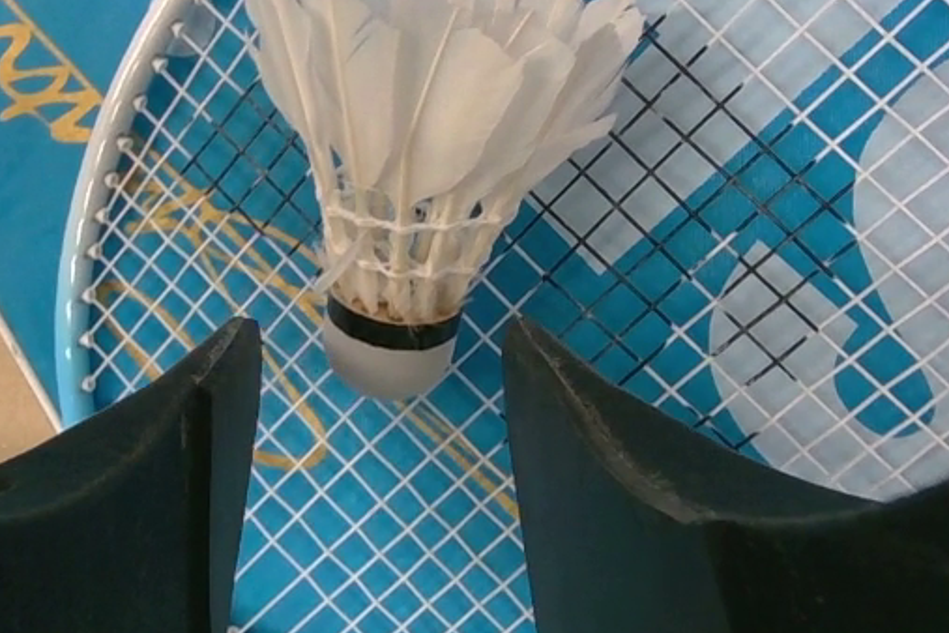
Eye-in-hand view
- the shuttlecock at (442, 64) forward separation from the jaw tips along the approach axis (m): 0.018
